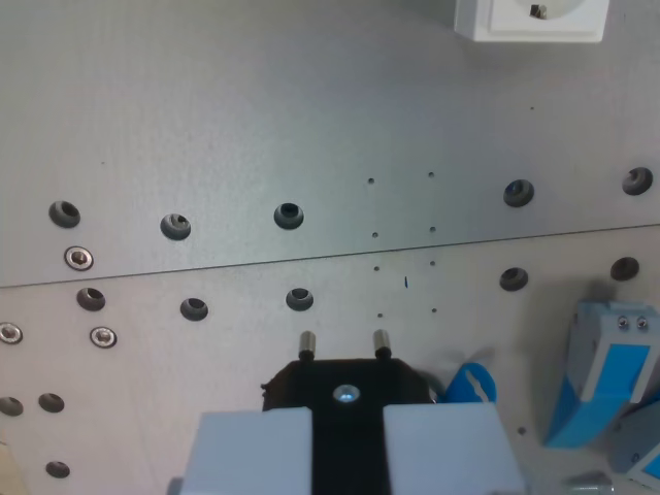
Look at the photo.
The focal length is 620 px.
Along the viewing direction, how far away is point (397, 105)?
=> approximately 0.354 m
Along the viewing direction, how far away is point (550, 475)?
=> approximately 0.496 m
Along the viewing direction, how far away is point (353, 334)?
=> approximately 0.428 m
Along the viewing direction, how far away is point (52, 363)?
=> approximately 0.438 m
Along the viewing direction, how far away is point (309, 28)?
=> approximately 0.334 m
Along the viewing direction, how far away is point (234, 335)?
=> approximately 0.428 m
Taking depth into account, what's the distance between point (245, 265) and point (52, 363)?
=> approximately 0.160 m
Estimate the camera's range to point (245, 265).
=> approximately 0.402 m
